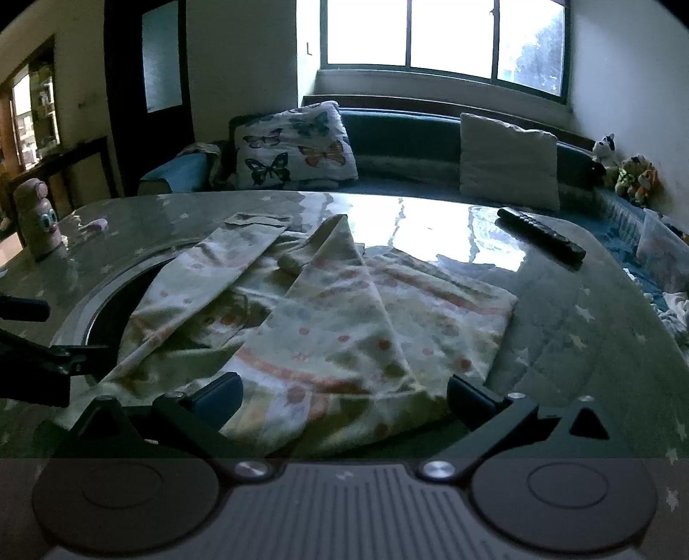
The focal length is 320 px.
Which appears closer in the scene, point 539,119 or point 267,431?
point 267,431

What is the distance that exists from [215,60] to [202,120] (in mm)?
449

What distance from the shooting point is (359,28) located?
74.11 inches

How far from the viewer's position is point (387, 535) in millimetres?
41

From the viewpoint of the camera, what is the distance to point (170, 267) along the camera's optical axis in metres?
0.308

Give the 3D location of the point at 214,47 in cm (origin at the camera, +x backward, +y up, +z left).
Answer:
(-147.4, 164.8, 85.7)

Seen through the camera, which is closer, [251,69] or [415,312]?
[415,312]

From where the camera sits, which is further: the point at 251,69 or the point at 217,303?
the point at 251,69

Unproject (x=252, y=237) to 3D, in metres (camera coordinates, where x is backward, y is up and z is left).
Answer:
(-0.391, 0.078, 0.118)

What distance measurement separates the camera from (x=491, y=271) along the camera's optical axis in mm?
354

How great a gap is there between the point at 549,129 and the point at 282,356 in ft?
8.270

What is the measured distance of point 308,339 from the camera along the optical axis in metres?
0.248

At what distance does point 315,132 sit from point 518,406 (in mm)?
1711

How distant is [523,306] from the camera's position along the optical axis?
30.2cm

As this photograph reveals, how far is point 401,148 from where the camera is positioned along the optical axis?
1651mm

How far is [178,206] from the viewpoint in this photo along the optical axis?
532 millimetres

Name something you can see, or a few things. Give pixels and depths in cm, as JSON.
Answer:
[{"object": "counter", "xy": [560, 345], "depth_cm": 25.4}, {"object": "remote", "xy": [541, 235], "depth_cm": 41.9}, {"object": "garment", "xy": [327, 328], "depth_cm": 25.6}]

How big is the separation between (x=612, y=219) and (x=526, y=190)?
0.552 metres
